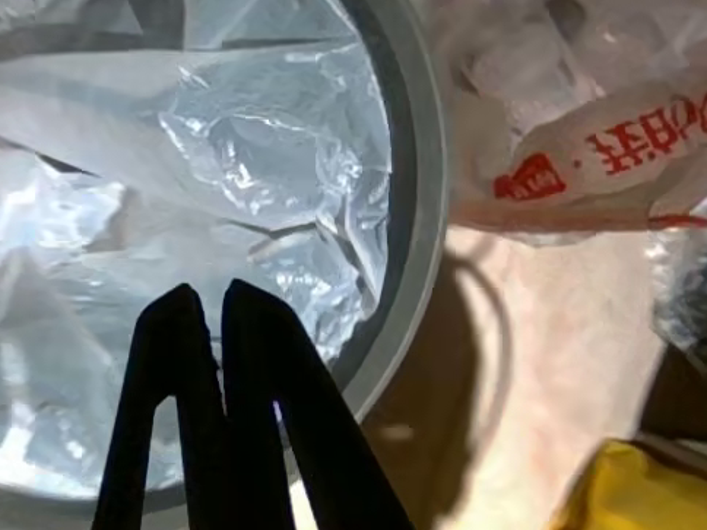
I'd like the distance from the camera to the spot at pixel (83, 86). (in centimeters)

It's 38.8 centimeters away.

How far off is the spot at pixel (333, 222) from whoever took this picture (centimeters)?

That's 41.1 centimeters.

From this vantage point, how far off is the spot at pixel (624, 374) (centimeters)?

About 91.4 centimeters from the camera.

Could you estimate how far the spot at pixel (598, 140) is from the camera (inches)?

I'd estimate 22.8 inches.

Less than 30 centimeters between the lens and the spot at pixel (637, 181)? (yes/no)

no

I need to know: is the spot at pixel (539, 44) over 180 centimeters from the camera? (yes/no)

no

